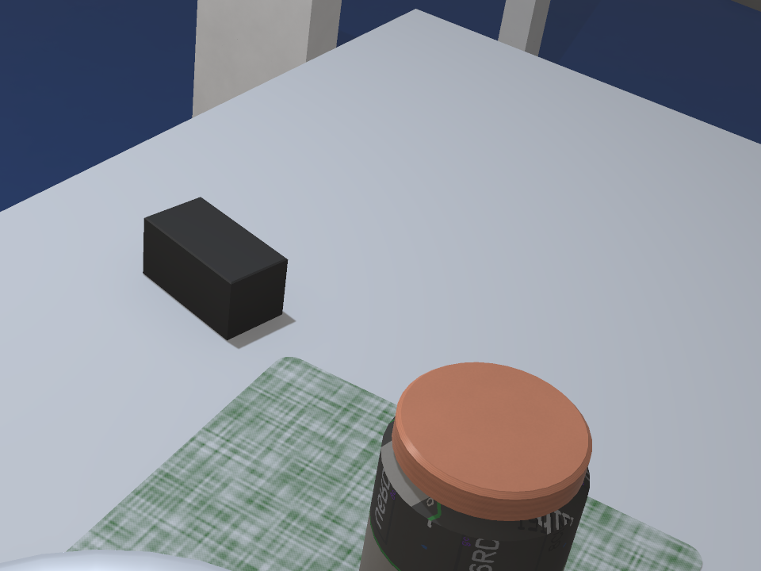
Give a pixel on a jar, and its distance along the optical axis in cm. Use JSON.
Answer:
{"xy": [479, 474], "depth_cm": 43.9}

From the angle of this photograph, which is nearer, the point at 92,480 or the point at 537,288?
the point at 92,480

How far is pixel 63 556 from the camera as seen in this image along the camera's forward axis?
0.50 m

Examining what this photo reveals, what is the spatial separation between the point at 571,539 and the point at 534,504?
0.04 metres

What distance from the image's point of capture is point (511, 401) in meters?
0.47

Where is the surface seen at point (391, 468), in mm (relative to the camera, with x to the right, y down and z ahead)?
(4, 69, 461)

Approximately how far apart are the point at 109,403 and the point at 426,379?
7.90 inches

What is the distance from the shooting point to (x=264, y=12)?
1692 millimetres

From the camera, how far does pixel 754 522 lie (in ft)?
1.96

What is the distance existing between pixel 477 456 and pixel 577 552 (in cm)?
14.5

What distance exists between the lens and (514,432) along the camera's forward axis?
46.0 centimetres

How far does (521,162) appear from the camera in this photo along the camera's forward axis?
2.822 feet

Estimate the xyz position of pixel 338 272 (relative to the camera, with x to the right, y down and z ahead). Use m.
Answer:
(-0.025, -0.008, 0.723)

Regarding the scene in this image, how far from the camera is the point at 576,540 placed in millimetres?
571

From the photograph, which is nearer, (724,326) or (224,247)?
(224,247)

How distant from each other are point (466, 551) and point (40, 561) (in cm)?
18.1

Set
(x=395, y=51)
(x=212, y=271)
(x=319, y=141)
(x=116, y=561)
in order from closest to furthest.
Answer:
(x=116, y=561), (x=212, y=271), (x=319, y=141), (x=395, y=51)

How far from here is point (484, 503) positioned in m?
0.44
